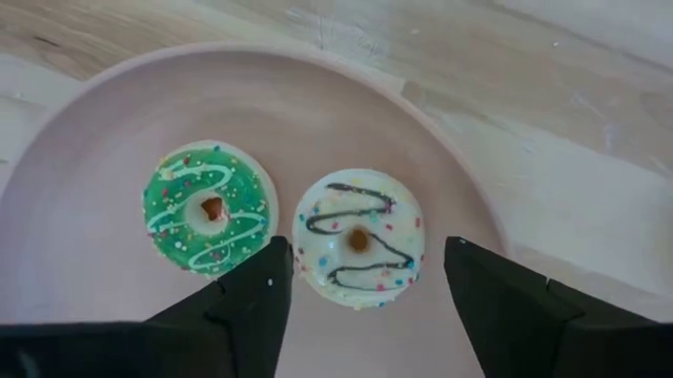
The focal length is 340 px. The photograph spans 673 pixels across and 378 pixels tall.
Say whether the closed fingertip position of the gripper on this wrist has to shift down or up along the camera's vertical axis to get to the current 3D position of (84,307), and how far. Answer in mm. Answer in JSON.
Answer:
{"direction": "down", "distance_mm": 31}

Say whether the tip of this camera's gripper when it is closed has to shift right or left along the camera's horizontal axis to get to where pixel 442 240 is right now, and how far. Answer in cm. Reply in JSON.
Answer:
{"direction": "right", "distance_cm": 2.6}

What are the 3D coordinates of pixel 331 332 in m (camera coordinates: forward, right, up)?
(0.140, -0.002, -0.058)

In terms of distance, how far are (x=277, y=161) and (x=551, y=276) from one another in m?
0.12

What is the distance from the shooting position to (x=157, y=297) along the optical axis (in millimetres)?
144

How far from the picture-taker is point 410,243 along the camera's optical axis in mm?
115

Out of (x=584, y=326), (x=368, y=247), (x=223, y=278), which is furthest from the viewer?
(x=368, y=247)

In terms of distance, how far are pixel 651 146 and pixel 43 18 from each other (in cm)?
23.8

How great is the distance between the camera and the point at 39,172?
121mm

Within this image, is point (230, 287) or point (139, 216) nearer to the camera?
point (230, 287)

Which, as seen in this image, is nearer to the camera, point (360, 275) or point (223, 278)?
point (223, 278)

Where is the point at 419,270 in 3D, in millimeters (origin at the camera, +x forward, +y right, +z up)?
(118, 28, -27)

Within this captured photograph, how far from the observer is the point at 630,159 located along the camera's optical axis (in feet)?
0.42

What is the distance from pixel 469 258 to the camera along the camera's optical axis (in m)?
0.09

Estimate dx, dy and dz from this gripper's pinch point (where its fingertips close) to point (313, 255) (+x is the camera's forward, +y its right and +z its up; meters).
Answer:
(0.009, -0.019, -0.003)

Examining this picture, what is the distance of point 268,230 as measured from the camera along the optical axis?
4.71 inches

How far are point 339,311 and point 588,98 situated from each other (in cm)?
12.4

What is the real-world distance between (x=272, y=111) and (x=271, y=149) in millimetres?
14

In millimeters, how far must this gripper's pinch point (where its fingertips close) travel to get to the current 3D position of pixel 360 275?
14

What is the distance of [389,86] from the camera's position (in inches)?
5.05

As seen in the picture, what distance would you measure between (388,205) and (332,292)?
0.04 m

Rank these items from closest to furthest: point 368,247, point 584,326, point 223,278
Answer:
point 584,326 → point 223,278 → point 368,247

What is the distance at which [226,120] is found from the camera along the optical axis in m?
0.12

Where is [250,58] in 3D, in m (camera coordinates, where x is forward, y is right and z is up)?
(0.107, -0.027, 0.042)

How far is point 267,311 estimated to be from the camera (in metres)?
0.08

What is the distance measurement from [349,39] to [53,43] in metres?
0.12

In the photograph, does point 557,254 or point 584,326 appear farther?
point 557,254
